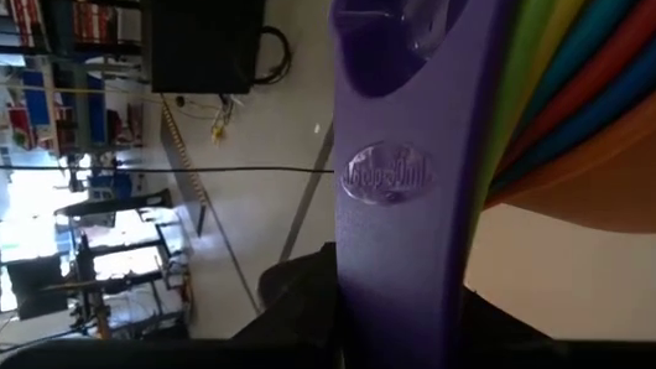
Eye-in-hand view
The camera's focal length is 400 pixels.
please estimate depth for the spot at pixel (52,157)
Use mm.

Maybe 4783 mm.

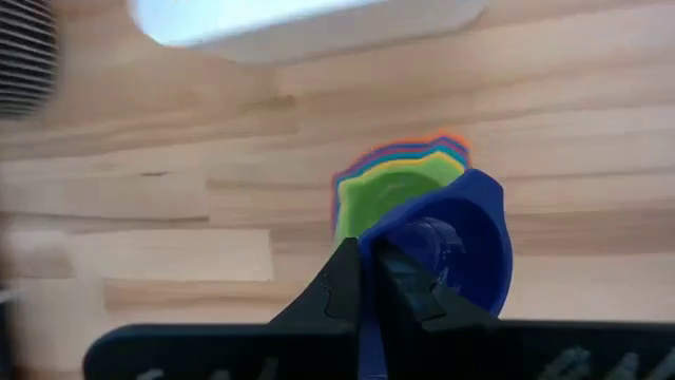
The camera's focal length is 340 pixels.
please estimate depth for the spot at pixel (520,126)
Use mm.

Maybe 209 mm.

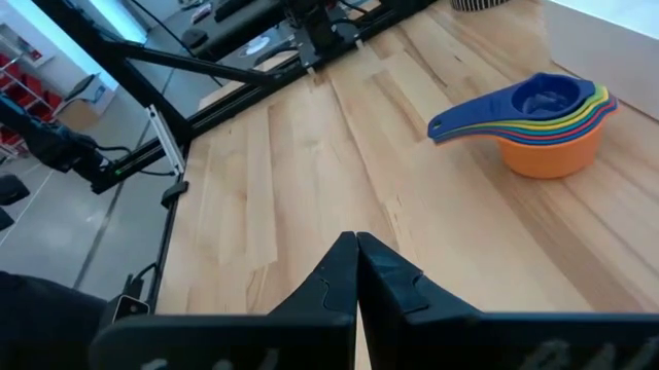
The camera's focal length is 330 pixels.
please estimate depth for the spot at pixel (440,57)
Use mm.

Maybe 512 mm.

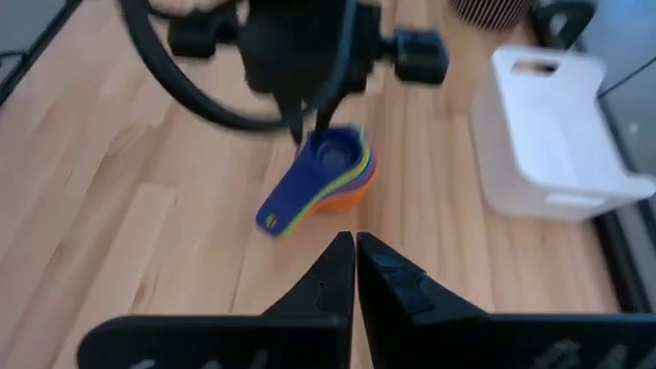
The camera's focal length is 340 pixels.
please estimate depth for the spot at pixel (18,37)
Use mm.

Maybe 458 mm.

